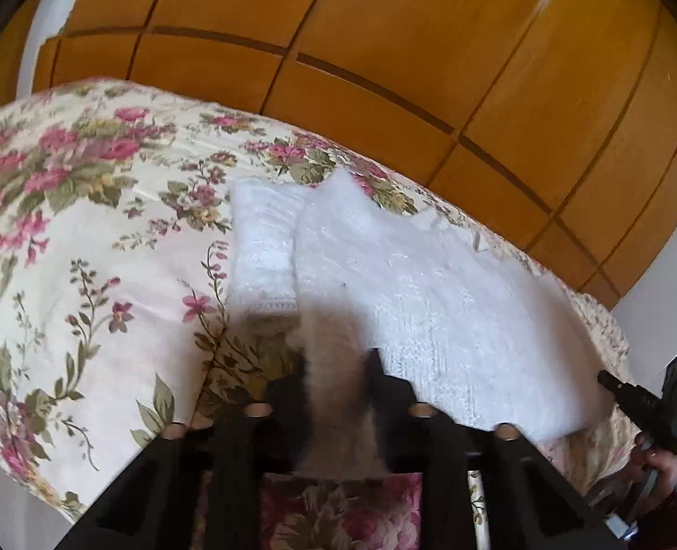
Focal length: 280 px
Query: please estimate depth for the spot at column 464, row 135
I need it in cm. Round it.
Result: 53 cm from the camera.
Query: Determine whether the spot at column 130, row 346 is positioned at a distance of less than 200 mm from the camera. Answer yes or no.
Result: Yes
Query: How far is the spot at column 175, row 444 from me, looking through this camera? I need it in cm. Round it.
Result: Roughly 6 cm from the viewpoint.
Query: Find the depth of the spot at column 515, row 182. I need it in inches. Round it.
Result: The camera is 23 in from the spot at column 515, row 182.
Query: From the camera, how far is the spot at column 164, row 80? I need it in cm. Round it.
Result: It's about 45 cm away.
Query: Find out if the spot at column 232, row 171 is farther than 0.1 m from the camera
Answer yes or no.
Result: Yes
